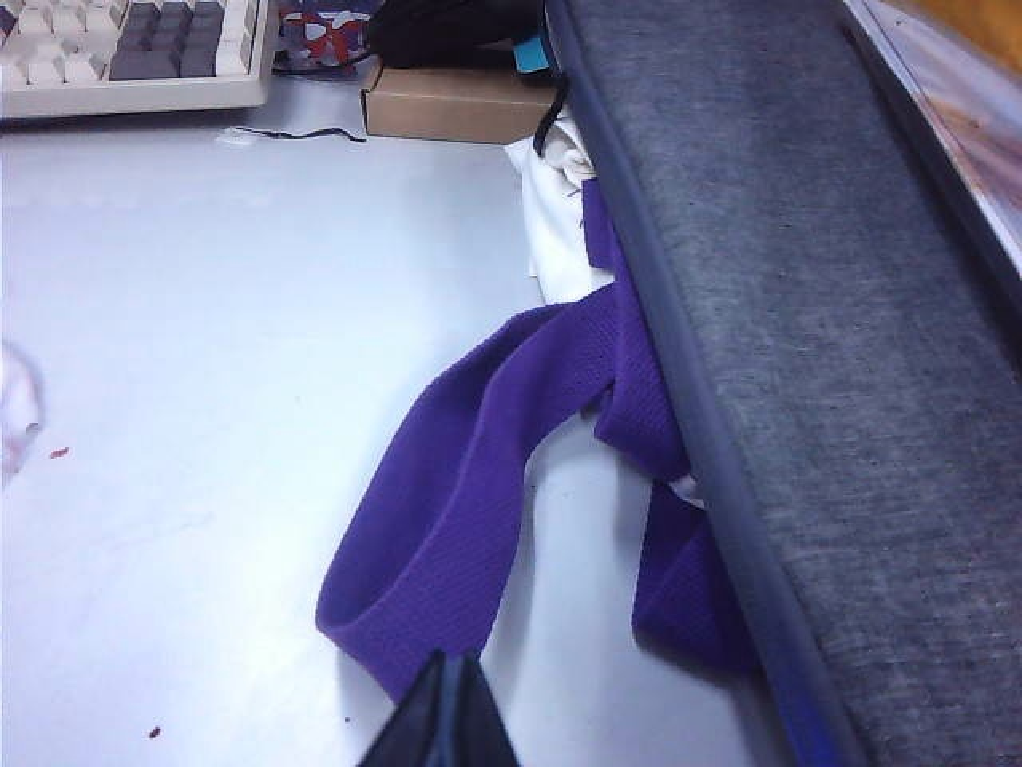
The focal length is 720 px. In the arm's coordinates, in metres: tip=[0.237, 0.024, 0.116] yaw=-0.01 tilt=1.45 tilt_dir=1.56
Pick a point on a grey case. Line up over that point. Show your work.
Grey case: pixel (767, 318)
Spot straight below the gripper: below the image
Gap right in the image ≈ 0.077 m
Gap up in the image ≈ 0.125 m
Image right, in the arm's axes = (cos(yaw), sin(yaw)) = (cos(-0.01), sin(-0.01)) = (1.000, -0.010)
Image up, in the arm's axes = (-sin(yaw), cos(yaw)) = (0.010, 1.000)
Move = gap right · image right + gap up · image up = 0.077 · (1.000, -0.010) + 0.125 · (0.010, 1.000) = (0.078, 0.124) m
Goal = tip + move = (0.237, 0.024) + (0.078, 0.124) = (0.315, 0.148) m
Distance to move = √(0.078² + 0.124²) = 0.146 m
Lined up already (within 0.02 m)? 0.146 ≥ 0.02, so no
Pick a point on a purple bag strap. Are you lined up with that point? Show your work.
Purple bag strap: pixel (462, 513)
Spot straight below the gripper: below the image
Gap right in the image ≈ -0.008 m
Gap up in the image ≈ 0.088 m
Image right, in the arm's axes = (cos(yaw), sin(yaw)) = (cos(-0.01), sin(-0.01)) = (1.000, -0.010)
Image up, in the arm's axes = (-sin(yaw), cos(yaw)) = (0.010, 1.000)
Move = gap right · image right + gap up · image up = -0.008 · (1.000, -0.010) + 0.088 · (0.010, 1.000) = (-0.007, 0.088) m
Goal = tip + move = (0.237, 0.024) + (-0.007, 0.088) = (0.230, 0.112) m
Distance to move = √((-0.007)² + 0.088²) = 0.088 m
Lined up (within 0.02 m)? 0.088 ≥ 0.02, so no
